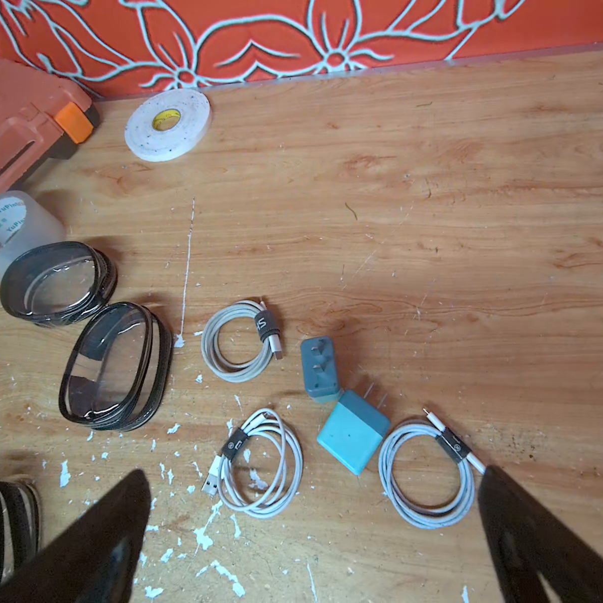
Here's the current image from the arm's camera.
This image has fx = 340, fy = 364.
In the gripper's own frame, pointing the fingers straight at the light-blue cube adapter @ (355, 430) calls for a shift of 0.03 m to the right and 0.11 m down.
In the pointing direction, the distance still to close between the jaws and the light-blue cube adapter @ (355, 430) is 0.12 m.
